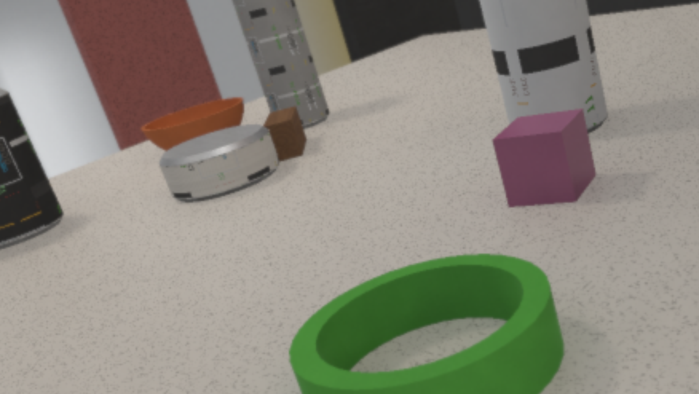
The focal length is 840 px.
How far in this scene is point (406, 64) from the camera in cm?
101.4

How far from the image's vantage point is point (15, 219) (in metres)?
0.680

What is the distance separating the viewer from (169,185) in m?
0.662

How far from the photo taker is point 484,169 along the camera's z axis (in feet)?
1.708

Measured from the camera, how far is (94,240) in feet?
2.073

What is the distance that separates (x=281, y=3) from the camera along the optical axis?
2.551 ft

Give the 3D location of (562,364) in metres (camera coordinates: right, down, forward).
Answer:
(0.073, 0.058, 0.279)

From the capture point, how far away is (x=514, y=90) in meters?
0.529

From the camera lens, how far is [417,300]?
13.25 inches

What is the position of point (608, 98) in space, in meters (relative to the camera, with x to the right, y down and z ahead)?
(0.190, -0.074, 0.600)

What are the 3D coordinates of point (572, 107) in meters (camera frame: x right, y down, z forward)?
(0.140, -0.057, 0.517)

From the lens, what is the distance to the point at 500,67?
534 mm
